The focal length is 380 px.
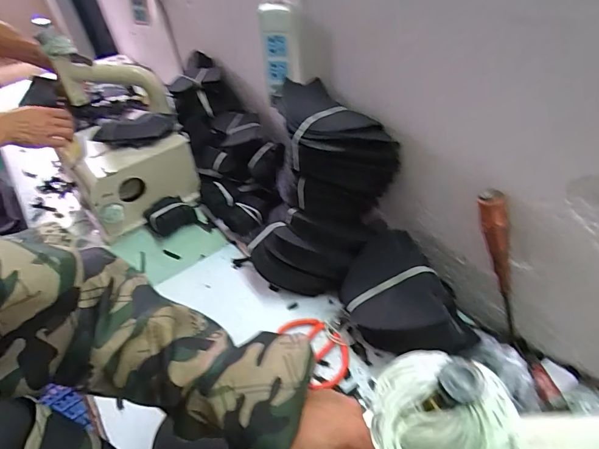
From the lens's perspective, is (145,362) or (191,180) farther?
(191,180)

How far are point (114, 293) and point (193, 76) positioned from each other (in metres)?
0.71

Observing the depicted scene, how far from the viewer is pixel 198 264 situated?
0.74 m

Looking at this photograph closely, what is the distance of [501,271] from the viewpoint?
1.668 feet

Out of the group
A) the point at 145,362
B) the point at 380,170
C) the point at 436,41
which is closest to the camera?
the point at 145,362

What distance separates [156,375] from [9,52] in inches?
37.18

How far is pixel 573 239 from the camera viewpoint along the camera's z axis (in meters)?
0.43

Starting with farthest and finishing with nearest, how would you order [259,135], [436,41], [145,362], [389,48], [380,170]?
[259,135]
[380,170]
[389,48]
[436,41]
[145,362]

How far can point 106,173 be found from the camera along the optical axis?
28.65 inches

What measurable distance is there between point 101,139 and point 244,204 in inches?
13.52

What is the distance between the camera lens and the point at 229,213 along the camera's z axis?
76.3cm

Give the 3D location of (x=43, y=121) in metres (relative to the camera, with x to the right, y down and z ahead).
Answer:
(-0.508, -0.205, 0.763)

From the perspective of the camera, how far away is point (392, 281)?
1.807ft

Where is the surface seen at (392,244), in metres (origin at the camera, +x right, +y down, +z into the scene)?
(0.144, 0.031, 0.596)

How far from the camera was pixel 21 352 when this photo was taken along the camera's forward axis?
0.28 m

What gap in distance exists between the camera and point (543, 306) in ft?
1.67

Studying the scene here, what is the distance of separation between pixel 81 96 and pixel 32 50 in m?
0.13

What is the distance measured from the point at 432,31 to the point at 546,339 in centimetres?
42.9

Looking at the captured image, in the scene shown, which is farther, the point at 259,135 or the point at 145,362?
the point at 259,135

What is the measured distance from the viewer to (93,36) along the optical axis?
2.29 metres

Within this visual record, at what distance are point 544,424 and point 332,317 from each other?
15.18 inches

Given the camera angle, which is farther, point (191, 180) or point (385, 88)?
point (191, 180)

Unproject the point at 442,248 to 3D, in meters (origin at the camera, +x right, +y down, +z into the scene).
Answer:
(0.224, 0.037, 0.599)
